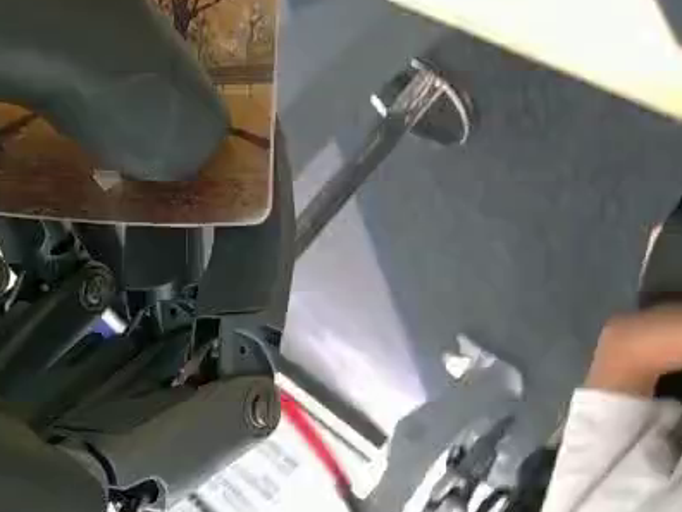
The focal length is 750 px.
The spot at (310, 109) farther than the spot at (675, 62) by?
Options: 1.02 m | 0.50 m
1.02 m
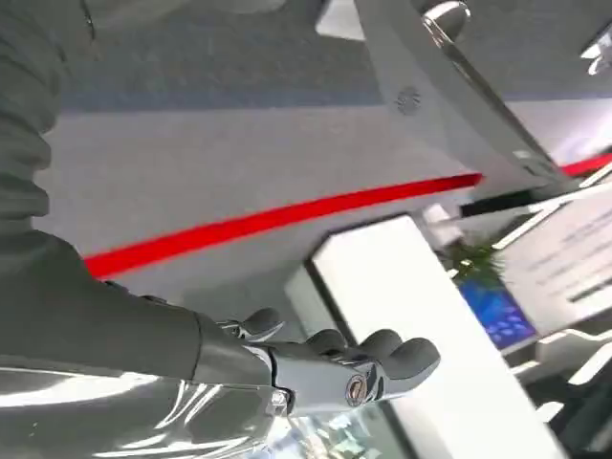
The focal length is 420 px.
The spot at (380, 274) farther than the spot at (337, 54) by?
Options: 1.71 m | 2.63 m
1.71 m
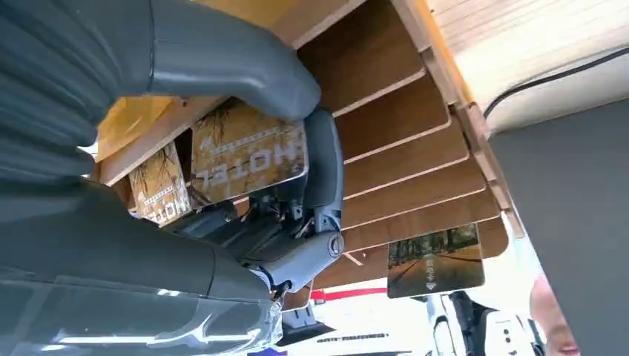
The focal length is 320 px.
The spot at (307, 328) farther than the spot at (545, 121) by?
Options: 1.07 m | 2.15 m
1.07 m
